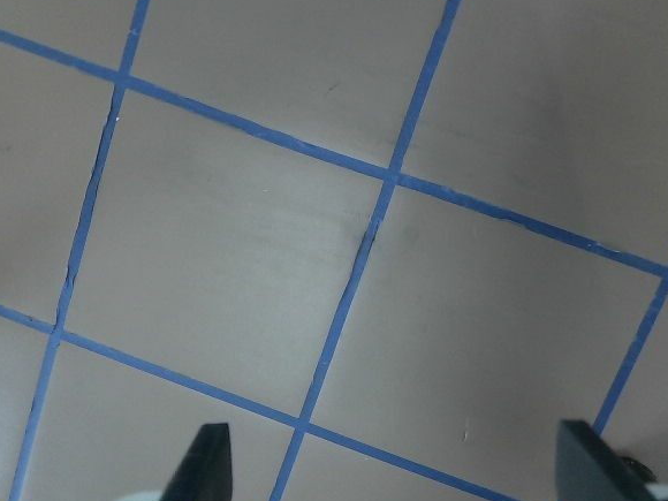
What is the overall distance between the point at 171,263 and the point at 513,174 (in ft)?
0.989

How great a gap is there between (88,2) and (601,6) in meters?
0.412

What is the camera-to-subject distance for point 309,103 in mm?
436

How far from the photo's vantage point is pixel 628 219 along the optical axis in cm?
42.1

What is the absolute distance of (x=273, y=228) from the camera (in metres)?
0.458

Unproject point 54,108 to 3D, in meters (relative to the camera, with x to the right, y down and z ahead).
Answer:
(-0.240, -0.122, 0.463)

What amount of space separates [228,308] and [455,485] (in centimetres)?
25.8

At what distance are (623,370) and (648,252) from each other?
0.333ft

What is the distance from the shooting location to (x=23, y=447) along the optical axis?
20.70 inches

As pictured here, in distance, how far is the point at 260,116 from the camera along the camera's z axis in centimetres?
44.3

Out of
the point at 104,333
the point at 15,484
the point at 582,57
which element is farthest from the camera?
the point at 15,484

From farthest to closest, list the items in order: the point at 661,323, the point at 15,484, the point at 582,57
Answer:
1. the point at 15,484
2. the point at 661,323
3. the point at 582,57

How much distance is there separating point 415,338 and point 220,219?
19.7 centimetres

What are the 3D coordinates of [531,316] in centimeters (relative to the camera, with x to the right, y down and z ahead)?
(16.6, 5.5, 44.4)

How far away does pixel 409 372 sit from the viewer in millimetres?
466

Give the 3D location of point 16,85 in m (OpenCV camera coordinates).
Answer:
(-0.273, -0.142, 0.463)

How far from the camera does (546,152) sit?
1.378ft

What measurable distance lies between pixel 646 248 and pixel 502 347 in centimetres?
14.1

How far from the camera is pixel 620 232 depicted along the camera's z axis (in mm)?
424

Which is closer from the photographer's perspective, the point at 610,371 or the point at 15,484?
the point at 610,371

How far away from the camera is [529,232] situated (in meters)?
0.433

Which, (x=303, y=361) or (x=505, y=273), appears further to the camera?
(x=303, y=361)
